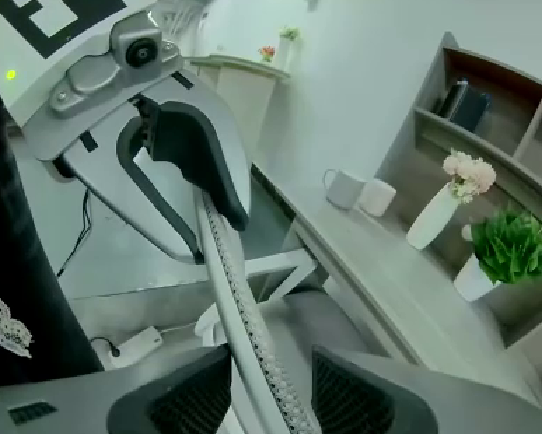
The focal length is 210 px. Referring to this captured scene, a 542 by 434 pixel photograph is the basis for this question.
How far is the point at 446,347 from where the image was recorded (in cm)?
26.4

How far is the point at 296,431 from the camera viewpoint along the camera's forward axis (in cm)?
6.4

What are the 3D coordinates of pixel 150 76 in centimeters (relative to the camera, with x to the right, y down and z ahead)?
(-7.3, -8.8, 11.0)

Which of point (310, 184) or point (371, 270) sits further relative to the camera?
point (310, 184)

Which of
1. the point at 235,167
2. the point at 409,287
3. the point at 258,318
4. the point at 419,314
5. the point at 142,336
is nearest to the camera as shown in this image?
the point at 258,318

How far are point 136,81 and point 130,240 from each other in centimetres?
90.5

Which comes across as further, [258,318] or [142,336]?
[142,336]

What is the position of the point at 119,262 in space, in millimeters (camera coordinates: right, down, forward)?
(-596, 163, 713)

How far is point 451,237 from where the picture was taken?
0.55 metres

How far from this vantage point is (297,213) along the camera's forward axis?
50.3cm

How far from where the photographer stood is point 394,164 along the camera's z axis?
63.8 cm

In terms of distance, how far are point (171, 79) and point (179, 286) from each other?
0.74 meters

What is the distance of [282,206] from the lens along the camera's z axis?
1347 mm

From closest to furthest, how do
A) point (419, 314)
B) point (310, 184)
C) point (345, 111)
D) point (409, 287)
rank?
point (419, 314) → point (409, 287) → point (345, 111) → point (310, 184)

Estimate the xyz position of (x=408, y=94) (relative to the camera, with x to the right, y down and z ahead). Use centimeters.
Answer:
(49.1, -46.1, 64.7)

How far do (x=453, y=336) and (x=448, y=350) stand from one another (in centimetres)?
4.8

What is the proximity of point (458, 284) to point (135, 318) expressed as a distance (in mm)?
1096

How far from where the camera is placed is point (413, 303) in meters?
0.34

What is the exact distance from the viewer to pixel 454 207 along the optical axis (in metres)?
0.45

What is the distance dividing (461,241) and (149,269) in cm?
109.6

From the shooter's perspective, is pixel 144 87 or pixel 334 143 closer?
pixel 144 87

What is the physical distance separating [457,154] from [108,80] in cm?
62.4

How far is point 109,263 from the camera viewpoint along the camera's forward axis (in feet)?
2.27
